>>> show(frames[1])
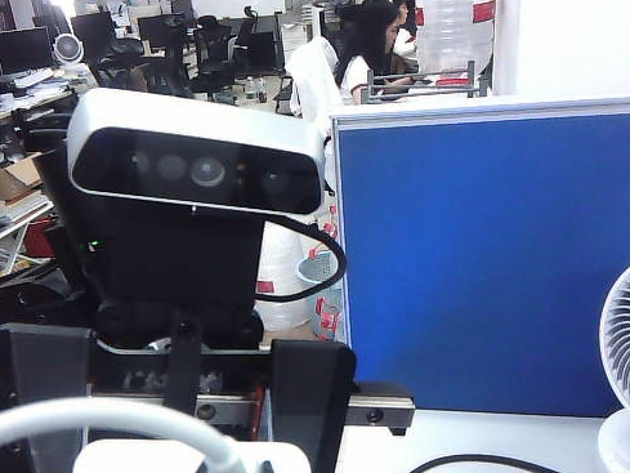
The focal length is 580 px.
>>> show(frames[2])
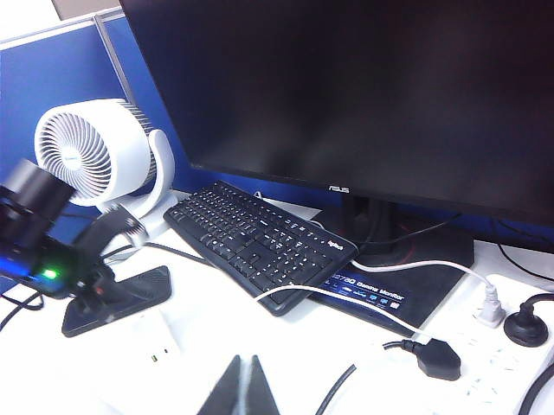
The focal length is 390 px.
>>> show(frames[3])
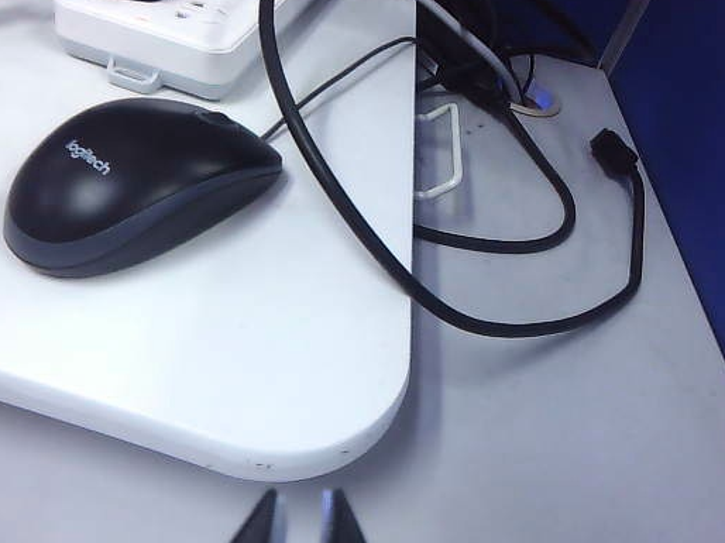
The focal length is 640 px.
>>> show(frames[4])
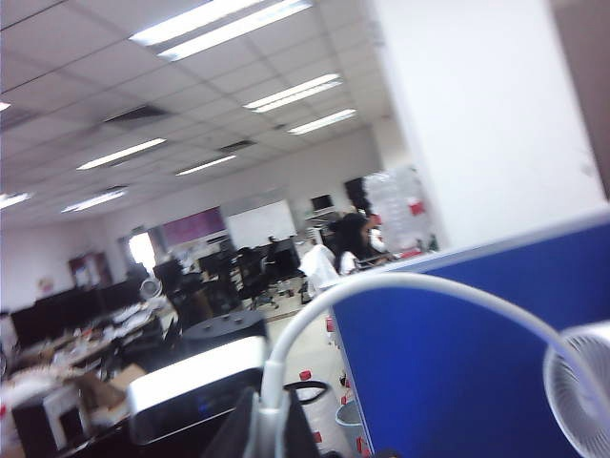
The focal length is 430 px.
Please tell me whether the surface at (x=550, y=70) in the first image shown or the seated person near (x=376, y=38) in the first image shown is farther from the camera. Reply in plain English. I think the seated person near (x=376, y=38) in the first image shown.
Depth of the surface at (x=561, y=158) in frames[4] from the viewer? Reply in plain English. Roughly 1.53 m from the viewpoint.
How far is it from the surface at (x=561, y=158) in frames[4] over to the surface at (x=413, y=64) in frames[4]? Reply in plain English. I'd say 0.62 m.
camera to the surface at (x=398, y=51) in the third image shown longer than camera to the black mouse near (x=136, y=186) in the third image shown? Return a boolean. True
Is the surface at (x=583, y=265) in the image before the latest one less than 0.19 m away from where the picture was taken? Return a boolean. False
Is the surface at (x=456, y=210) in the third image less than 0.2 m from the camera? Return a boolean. False
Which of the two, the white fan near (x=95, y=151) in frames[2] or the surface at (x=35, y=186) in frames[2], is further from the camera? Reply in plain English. Farther: the white fan near (x=95, y=151) in frames[2]
